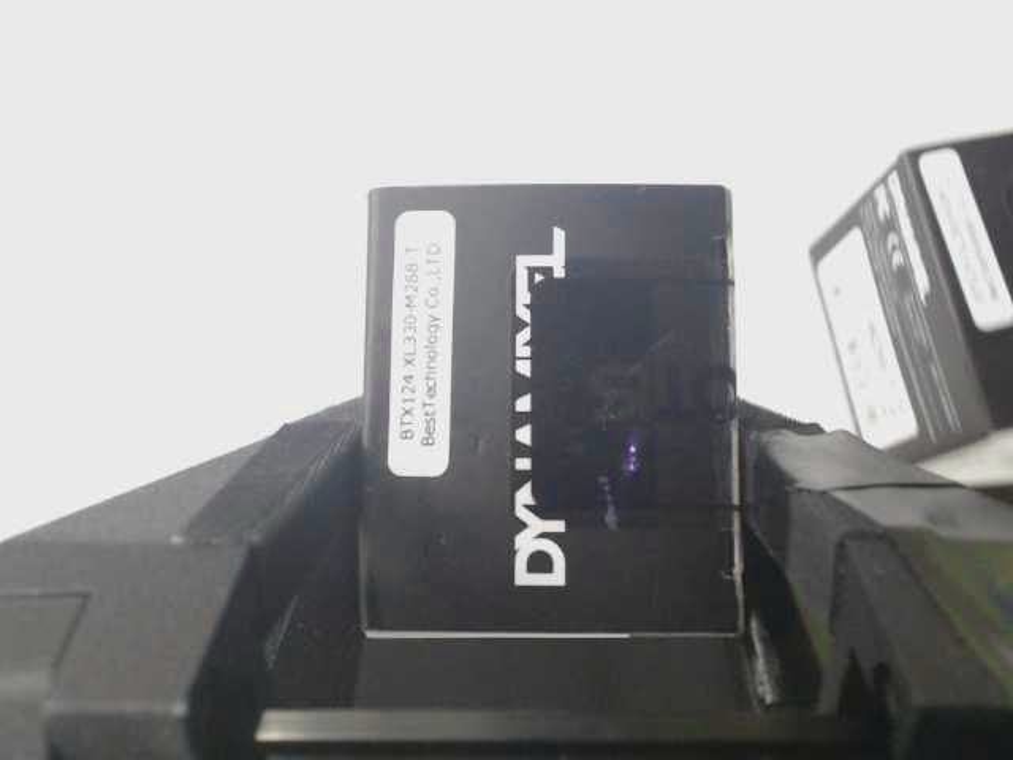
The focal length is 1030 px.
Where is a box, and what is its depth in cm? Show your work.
Pixel: (550, 471)
Edge pixels: (544, 185), (550, 633)
Apparent size = √((550 - 544)² + (633 - 185)²) = 448 px
True size ≈ 5.6 cm
Depth = focal length × true size / apparent size = 1030 × 5.6 / 448 = 12.9 cm
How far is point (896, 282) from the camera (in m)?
0.210
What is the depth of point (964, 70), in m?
0.259
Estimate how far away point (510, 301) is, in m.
0.129
